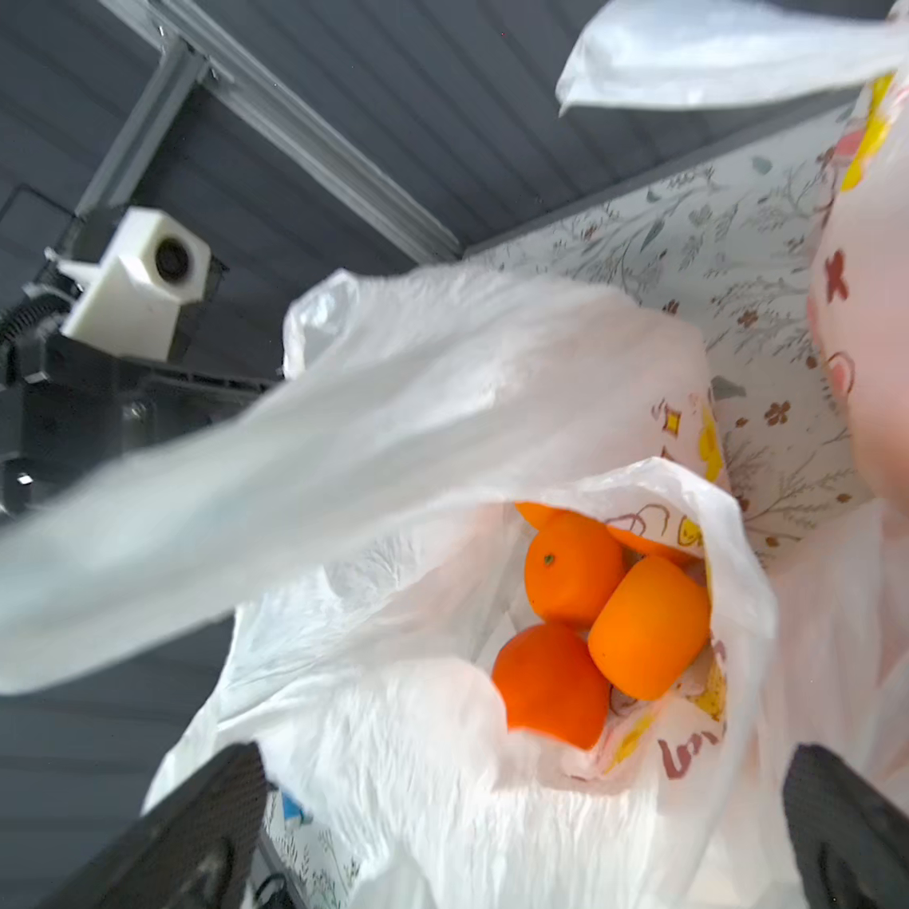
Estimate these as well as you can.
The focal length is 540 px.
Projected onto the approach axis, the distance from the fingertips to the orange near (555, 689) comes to 164 mm.
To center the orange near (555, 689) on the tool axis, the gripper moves 13 mm right and 159 mm down.
